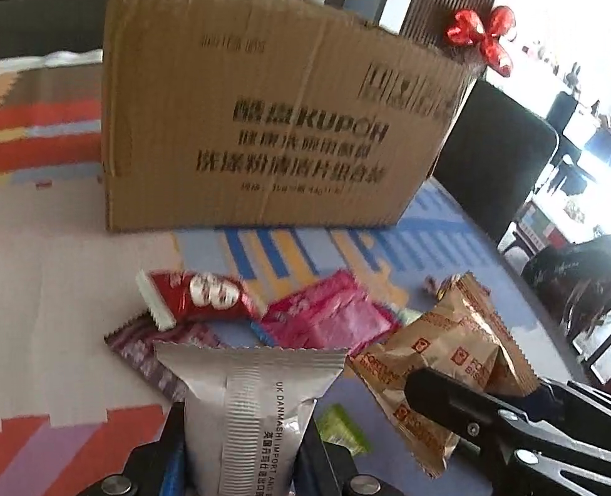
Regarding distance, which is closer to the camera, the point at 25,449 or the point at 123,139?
the point at 25,449

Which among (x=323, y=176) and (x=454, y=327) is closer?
(x=454, y=327)

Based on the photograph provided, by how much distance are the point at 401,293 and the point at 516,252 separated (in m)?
2.029

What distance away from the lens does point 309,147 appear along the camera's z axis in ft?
0.773

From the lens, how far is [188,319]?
18.4 centimetres

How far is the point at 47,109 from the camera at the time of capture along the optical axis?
1.103ft

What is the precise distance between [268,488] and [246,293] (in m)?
0.124

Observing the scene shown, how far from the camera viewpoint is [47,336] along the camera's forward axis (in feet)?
0.520

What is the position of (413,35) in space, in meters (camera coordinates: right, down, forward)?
(0.786, -1.473, 2.295)

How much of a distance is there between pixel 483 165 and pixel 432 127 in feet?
1.806

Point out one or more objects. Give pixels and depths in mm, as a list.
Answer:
- silver snack packet (244, 417): 89 mm

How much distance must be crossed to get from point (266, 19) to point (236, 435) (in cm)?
18.0

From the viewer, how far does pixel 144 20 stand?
144 mm

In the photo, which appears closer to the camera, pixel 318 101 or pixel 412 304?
pixel 318 101

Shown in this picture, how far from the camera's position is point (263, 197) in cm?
25.1

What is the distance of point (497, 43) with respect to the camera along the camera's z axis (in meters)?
2.197

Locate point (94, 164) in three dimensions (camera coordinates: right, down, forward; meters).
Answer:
(-0.168, -0.076, 0.278)

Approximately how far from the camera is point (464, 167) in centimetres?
75.2
